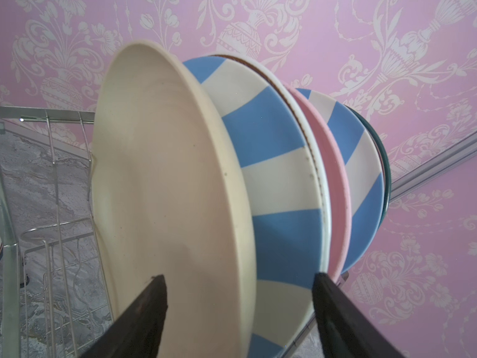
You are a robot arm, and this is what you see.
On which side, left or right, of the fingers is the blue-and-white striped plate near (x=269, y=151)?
right
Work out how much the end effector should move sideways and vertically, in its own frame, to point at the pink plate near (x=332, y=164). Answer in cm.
right: 5.6 cm / up: 3.2 cm
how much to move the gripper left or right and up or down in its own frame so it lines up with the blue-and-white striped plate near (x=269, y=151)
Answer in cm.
right: 1.5 cm / up: 4.7 cm
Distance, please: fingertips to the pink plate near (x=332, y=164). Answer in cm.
8.3 cm
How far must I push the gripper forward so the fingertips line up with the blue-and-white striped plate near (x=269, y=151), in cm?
3.5 cm
